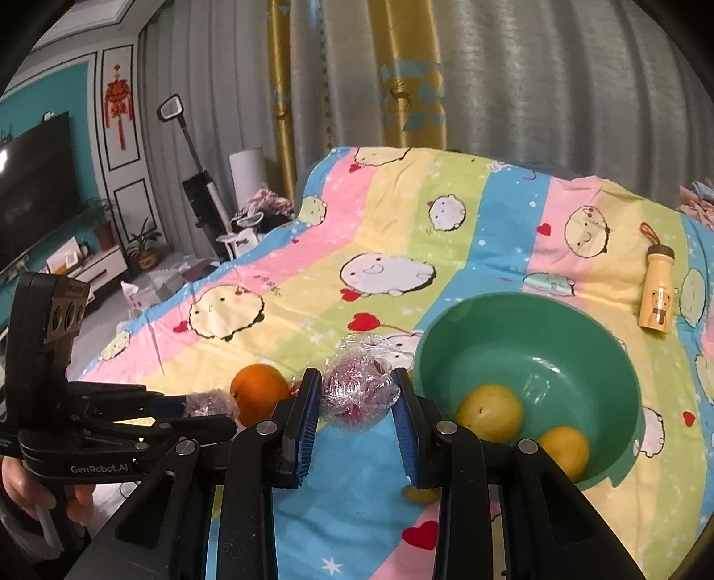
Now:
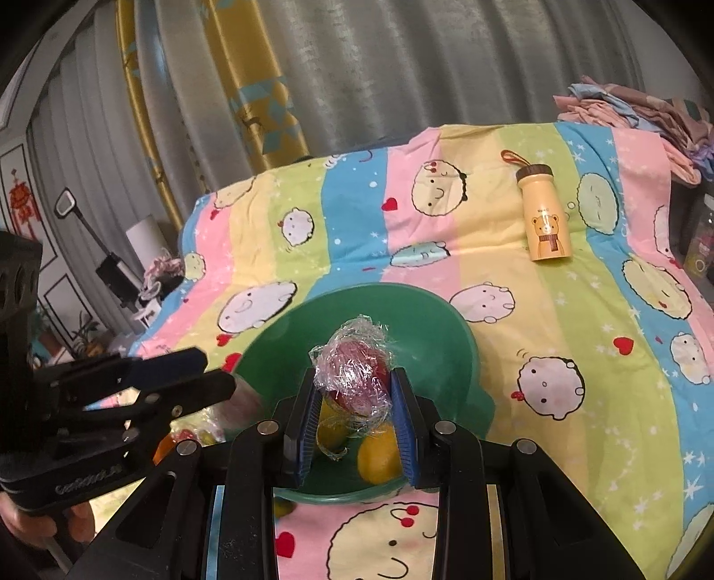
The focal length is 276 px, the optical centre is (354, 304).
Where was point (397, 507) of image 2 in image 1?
hidden
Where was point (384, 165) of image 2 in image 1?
[545, 191]
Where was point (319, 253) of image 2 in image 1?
[460, 246]
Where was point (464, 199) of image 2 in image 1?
[604, 251]
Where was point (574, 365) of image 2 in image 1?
[661, 419]
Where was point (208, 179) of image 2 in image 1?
[335, 134]
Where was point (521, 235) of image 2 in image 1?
[633, 301]
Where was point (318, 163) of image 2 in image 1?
[483, 162]
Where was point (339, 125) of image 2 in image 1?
[486, 132]
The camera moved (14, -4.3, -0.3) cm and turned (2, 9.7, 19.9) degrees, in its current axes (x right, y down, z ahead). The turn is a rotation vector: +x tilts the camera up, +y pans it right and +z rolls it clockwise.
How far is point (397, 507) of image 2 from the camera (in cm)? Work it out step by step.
Same point in image 1: hidden, so can't triangulate
Estimated depth ≈ 16.2 cm
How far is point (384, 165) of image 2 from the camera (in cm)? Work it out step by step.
Same point in image 1: (545, 191)
Lens distortion: too large to triangulate
Estimated depth ≈ 44.6 cm
